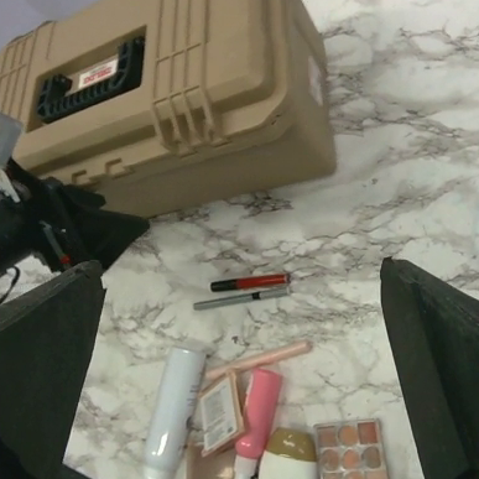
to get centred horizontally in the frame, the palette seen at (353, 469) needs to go left.
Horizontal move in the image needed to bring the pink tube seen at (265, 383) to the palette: right.
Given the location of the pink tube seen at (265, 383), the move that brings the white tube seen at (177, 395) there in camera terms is 4 in to the right, 1 in up and 1 in back.
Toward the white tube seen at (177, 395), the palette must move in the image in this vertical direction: up.
